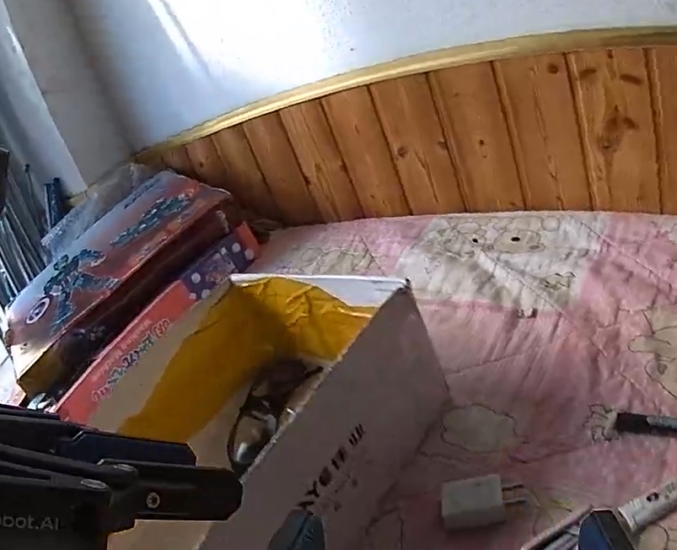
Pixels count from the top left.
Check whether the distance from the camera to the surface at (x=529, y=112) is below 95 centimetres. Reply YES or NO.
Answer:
YES
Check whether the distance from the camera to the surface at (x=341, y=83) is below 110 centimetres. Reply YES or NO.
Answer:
YES
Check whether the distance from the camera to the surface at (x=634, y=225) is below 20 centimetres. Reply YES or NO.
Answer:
NO
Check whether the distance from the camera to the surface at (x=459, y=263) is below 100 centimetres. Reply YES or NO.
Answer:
YES
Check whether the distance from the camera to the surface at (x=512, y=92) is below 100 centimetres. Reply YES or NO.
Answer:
YES
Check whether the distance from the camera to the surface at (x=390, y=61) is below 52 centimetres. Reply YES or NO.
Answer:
NO
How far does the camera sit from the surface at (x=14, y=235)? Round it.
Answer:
Estimated at 107 centimetres.
